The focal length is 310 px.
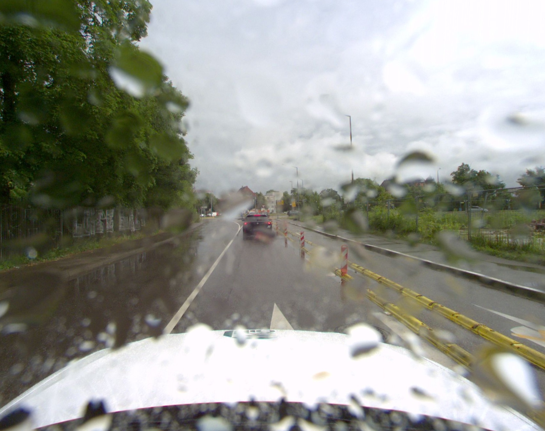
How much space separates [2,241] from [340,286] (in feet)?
33.4

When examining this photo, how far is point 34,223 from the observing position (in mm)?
10539

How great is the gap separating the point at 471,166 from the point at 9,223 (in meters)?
77.7

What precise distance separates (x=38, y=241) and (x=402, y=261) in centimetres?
1290

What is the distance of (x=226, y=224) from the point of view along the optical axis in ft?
59.8

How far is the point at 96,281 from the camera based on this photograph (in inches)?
578

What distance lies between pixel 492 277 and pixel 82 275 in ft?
34.4

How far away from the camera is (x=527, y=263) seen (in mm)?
9004

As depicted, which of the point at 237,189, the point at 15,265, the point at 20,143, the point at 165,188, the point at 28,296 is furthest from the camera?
the point at 237,189

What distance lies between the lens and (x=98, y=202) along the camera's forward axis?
1595cm

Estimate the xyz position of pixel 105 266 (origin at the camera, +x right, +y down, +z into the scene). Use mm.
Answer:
(-5706, 1705, 10172)

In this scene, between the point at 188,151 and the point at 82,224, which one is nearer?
the point at 82,224

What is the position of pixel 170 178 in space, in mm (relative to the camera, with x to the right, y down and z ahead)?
(-7832, -2762, 23177)

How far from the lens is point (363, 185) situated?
41.1 meters

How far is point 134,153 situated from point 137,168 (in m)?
2.05

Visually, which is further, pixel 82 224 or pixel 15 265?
pixel 82 224

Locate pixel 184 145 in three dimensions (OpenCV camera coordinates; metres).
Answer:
(-6.39, -4.89, 21.74)

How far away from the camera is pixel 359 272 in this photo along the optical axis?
811cm

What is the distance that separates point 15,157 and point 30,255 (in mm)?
3499

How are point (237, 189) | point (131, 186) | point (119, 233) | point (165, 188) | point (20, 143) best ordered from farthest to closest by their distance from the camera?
point (237, 189) → point (165, 188) → point (119, 233) → point (131, 186) → point (20, 143)

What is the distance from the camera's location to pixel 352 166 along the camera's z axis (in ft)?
77.0

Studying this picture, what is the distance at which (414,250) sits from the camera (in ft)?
40.8

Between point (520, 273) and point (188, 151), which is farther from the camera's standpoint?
point (188, 151)
